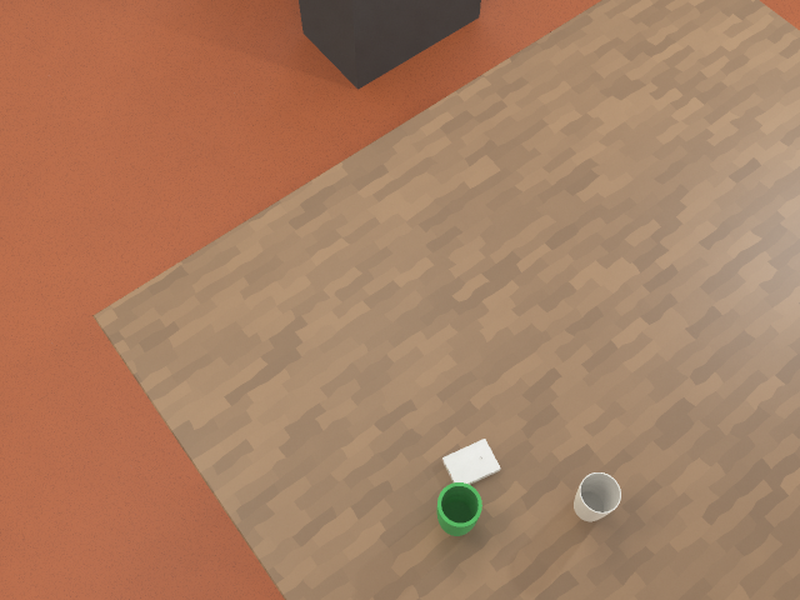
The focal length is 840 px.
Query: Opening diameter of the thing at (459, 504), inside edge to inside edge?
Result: approx. 4.5 cm
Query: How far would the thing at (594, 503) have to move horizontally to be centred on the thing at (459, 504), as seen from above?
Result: approx. 17.0 cm
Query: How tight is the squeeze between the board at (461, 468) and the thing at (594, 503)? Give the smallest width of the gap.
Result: approx. 10.0 cm
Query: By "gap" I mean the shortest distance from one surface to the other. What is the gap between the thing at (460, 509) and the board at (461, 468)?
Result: approx. 1.0 cm
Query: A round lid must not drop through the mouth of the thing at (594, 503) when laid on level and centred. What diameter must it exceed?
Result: approx. 4.7 cm
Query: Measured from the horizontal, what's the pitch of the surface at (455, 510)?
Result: approx. 0°
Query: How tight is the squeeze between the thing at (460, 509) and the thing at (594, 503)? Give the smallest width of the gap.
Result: approx. 11.9 cm
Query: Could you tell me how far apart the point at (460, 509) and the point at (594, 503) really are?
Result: approx. 17.2 cm
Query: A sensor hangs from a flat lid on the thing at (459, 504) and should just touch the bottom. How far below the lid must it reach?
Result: approx. 6.6 cm
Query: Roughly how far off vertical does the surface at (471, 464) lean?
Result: approx. 89°
